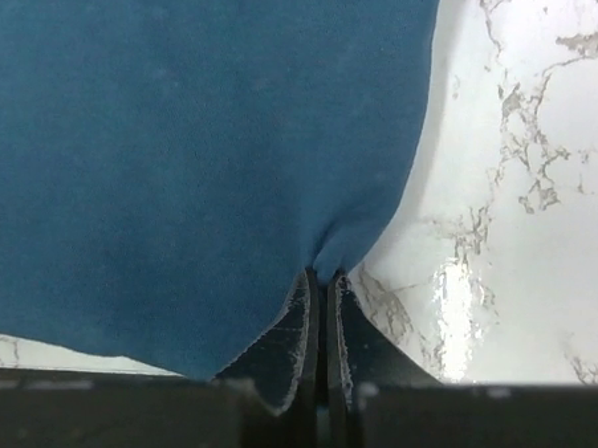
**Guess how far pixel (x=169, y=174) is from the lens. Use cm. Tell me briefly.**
In this image, the depth of pixel (x=169, y=174) is roughly 16.4 centimetres.

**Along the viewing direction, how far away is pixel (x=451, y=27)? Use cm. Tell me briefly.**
The range from the camera to pixel (x=451, y=27) is 16.8 centimetres.

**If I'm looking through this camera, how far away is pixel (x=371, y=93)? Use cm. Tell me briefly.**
In this image, the depth of pixel (x=371, y=93) is roughly 15.7 centimetres.

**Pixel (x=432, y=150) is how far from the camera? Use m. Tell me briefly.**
Pixel (x=432, y=150) sits 0.166 metres from the camera.

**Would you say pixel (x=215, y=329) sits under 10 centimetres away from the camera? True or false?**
False

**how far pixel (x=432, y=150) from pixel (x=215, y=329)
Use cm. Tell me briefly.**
From pixel (x=432, y=150) to pixel (x=215, y=329) it is 8.8 centimetres.

